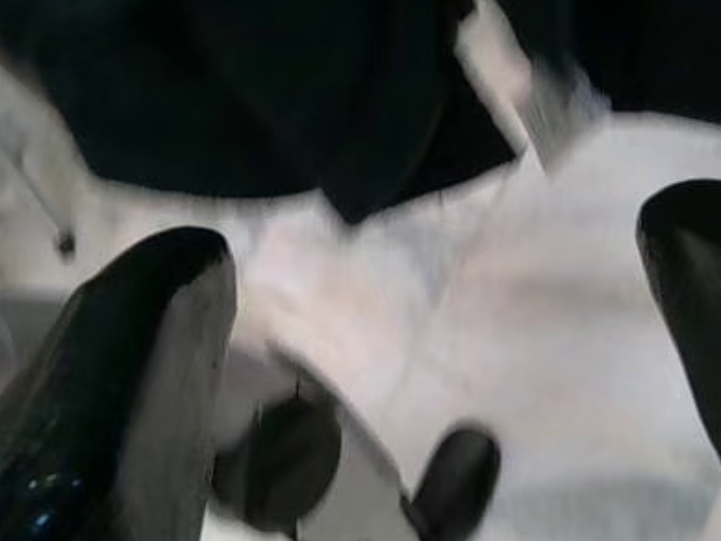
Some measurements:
true distance the spot at pixel (558, 339) to the spot at pixel (297, 75) - 61 centimeters
the spot at pixel (438, 458) depth - 69 centimeters
farther target (the spot at pixel (113, 332), the spot at pixel (518, 219)) - The spot at pixel (518, 219)
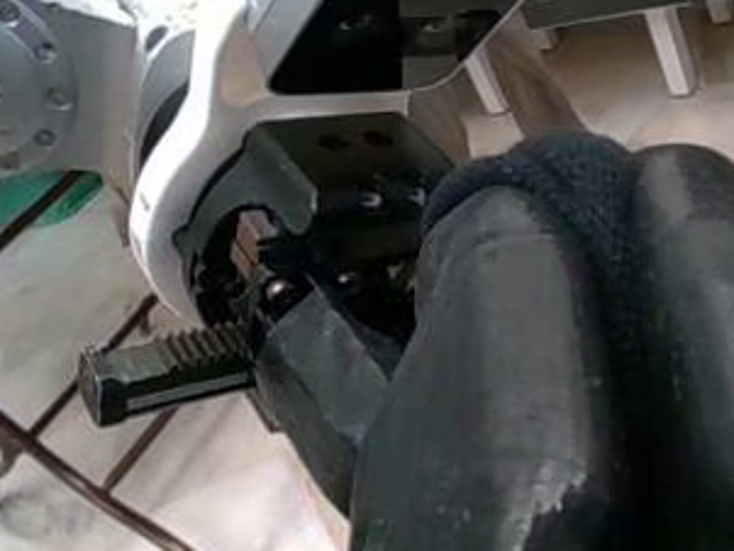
true distance the spot at pixel (591, 213) to the spot at pixel (313, 405) - 8 centimeters
the spot at pixel (301, 13) depth - 15 centimeters
